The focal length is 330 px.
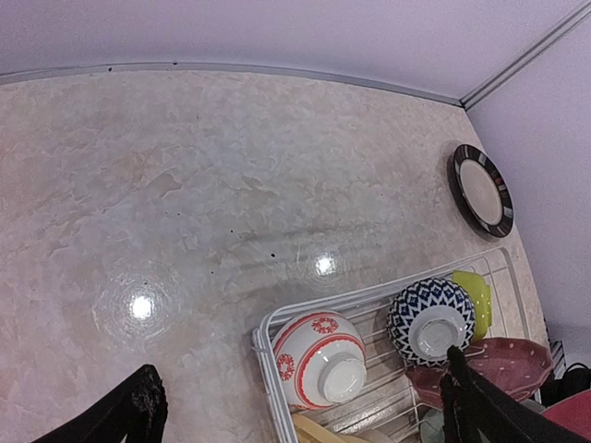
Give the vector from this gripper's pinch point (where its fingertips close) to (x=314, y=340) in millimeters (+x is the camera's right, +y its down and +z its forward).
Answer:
(16, 57, 192)

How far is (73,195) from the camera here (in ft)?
1.017

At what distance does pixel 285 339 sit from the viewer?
0.962 ft

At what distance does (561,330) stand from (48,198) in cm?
110.3

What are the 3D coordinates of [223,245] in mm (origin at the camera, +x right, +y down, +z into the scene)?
(-84, 26, 369)

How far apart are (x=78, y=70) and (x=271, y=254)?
15.28 inches

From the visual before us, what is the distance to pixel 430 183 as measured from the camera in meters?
0.581

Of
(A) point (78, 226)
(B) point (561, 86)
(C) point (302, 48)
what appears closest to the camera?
(A) point (78, 226)

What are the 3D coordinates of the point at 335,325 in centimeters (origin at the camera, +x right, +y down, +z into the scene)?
(3.8, 9.9, 30.1)

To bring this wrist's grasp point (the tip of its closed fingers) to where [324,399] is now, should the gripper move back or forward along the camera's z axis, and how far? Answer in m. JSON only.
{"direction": "forward", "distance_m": 0.176}

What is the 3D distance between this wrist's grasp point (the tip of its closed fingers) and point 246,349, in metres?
0.263

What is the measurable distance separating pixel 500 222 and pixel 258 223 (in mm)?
557

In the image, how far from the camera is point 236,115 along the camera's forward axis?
1.460 feet

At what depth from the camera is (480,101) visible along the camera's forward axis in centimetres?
79.8

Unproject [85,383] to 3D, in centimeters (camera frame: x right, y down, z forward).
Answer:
(-21.0, 16.1, 25.0)

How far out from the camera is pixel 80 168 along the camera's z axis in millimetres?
323

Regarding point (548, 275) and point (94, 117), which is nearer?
point (94, 117)

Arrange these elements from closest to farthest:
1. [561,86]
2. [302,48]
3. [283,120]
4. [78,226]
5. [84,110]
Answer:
[78,226] → [84,110] → [283,120] → [302,48] → [561,86]

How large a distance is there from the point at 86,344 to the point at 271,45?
50.3 centimetres

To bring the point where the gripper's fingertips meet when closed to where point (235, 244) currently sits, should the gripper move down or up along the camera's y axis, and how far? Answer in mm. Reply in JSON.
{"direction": "up", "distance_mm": 25}

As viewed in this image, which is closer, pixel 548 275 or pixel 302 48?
pixel 302 48

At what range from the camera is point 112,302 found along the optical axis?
29.3 centimetres

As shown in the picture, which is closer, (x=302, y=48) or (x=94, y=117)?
(x=94, y=117)

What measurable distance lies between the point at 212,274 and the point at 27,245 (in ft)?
0.713

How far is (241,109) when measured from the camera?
452mm

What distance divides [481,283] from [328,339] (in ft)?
0.781

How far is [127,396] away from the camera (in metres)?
0.072
